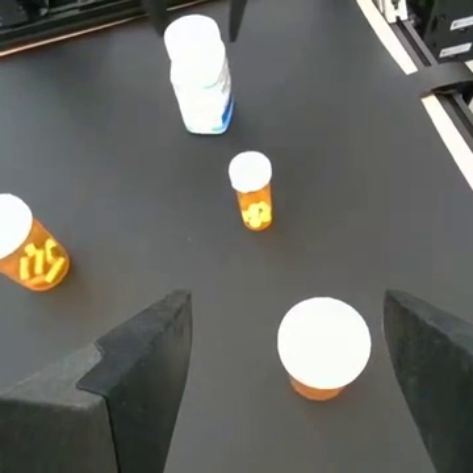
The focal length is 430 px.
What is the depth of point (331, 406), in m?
0.257
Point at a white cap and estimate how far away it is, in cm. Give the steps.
Location: (323, 330)
Opposite edges: (277, 342), (369, 342)
Size in pixels = 369 - 277 = 92 px
Real size ≈ 4.5 cm
Distance = focal length · real size / size in pixels = 430 · 4.5 / 92 = 21.0 cm
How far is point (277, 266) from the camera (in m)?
0.303
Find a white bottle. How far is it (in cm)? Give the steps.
Location: (200, 78)
Opposite edges: (171, 80), (228, 70)
Size in pixels = √((228 - 171)² + (80 - 70)²) = 58 px
Real size ≈ 4.4 cm
Distance = focal length · real size / size in pixels = 430 · 4.4 / 58 = 32.6 cm
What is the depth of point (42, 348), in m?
0.292
